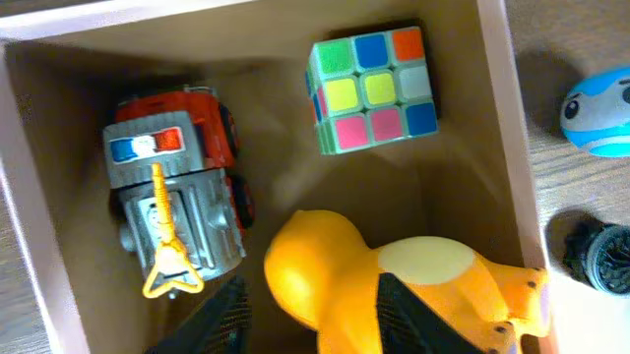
Query: Shift the hand to face the red-and-grey toy truck at 177,187: how much over and up or down? In centimetres, please. Digits only. Use signs: + is right and up.
Result: -6.1, 0.6
Query: Sideways and up-down adjustment to point the claw at the colour cube at 372,88? In centimetres, please. Digits only. Positive means right and up.
Result: 2.9, 4.1
Query: Lateral offset, tool tip to the orange-yellow rubber toy at 334,275? In centimetres, please. Digits only. Count right as positive.
Result: 1.0
Query: In gripper-forward terms, how far away is the orange-yellow rubber toy at 334,275 from the tips? In centimetres, please. Digits only.
Result: 4.9
